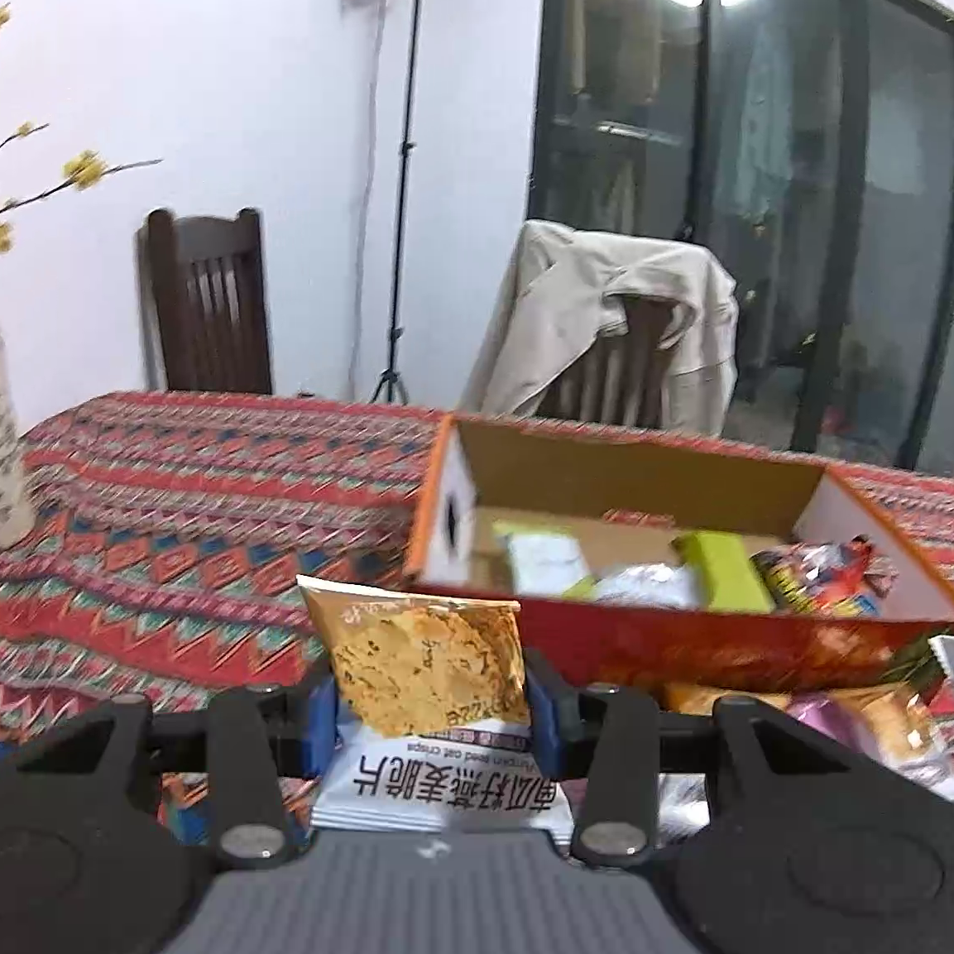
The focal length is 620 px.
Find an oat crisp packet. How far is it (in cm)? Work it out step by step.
Pixel: (429, 678)
Edge pixels: (402, 737), (419, 595)
Apparent span = sqrt((419 - 402)^2 + (737 - 595)^2) = 143 px
True span ≈ 3.1 cm
Distance from the camera = focal length * true span / apparent span = 620 * 3.1 / 143 = 13.4 cm
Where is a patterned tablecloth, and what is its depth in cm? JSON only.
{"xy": [177, 529], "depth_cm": 41.5}
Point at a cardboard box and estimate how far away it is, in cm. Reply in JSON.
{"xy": [690, 645], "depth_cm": 25.9}
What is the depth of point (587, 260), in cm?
120.0
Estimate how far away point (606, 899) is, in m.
0.05
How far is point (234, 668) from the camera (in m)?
0.30
